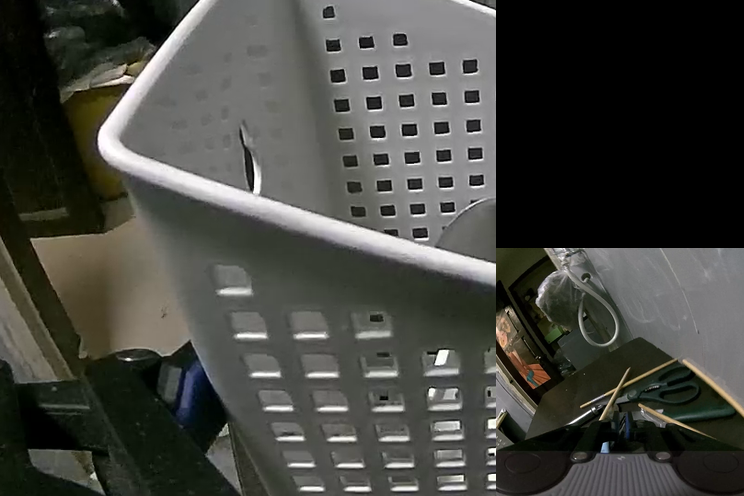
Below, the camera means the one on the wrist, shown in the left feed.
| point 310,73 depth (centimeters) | 20 |
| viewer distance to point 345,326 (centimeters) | 10 |
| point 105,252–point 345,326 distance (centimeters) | 172 |
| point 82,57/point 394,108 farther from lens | point 82,57 |
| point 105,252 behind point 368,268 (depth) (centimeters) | 169 |
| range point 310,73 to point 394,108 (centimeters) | 3 |
